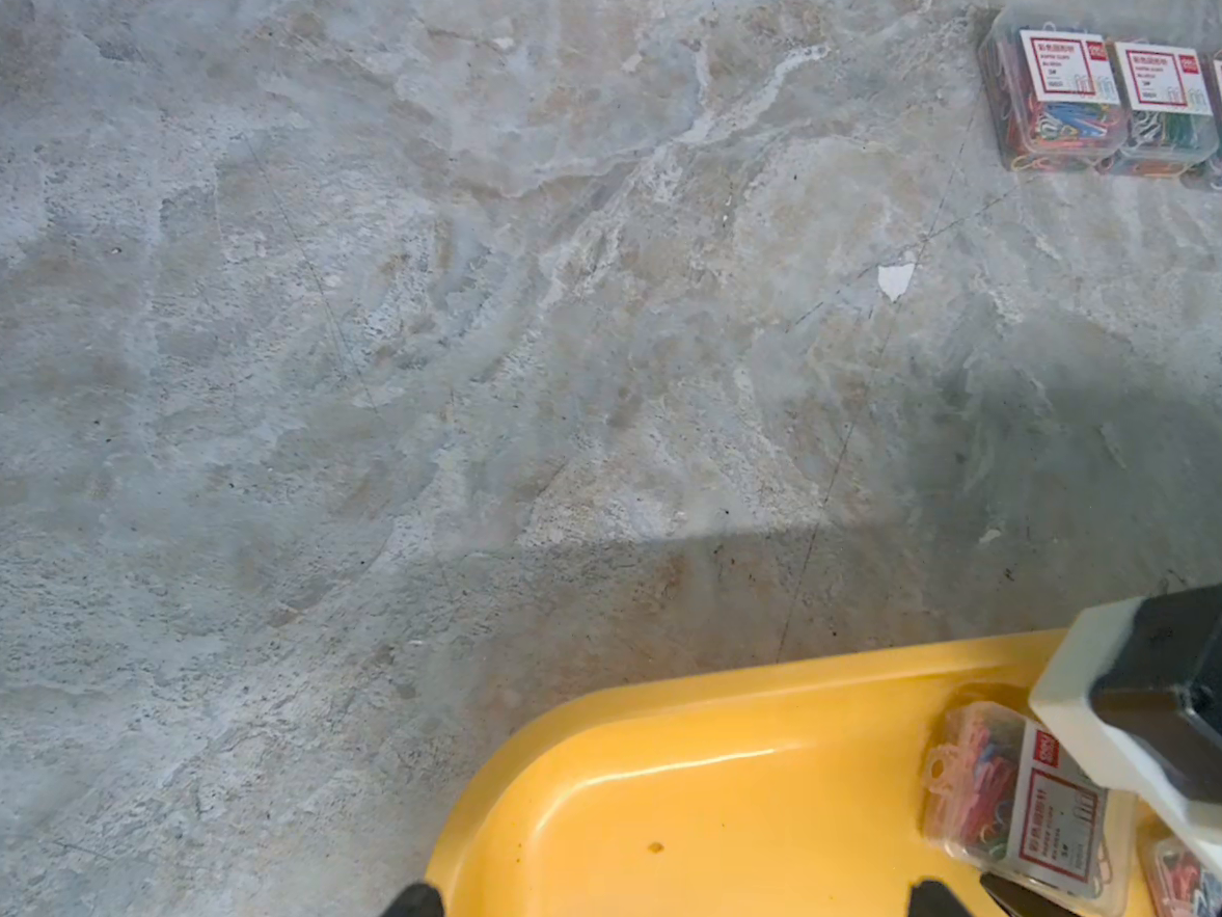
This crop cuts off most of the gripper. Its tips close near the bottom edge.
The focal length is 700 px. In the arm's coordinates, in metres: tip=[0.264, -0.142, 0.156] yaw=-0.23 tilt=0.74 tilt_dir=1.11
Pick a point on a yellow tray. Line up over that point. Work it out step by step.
Yellow tray: pixel (681, 847)
Spot straight below the gripper: (583, 788)
Offset right in the picture ~ 0.033 m
Offset up in the picture ~ -0.018 m
Picture right, in the arm's axes = (cos(yaw), sin(yaw)) = (cos(-0.23), sin(-0.23)) = (0.974, -0.228)
Picture up, in the arm's axes = (-sin(yaw), cos(yaw)) = (0.228, 0.974)
Move = offset right * picture right + offset up * picture up = 0.033 * (0.974, -0.228) + (-0.018) * (0.228, 0.974) = (0.028, -0.025) m
Goal = tip + move = (0.264, -0.142) + (0.028, -0.025) = (0.292, -0.167) m
Distance to move = sqrt(0.028**2 + (-0.025)**2) = 0.038 m
Lined up before moving (within 0.02 m)? 0.038 >= 0.02, so no
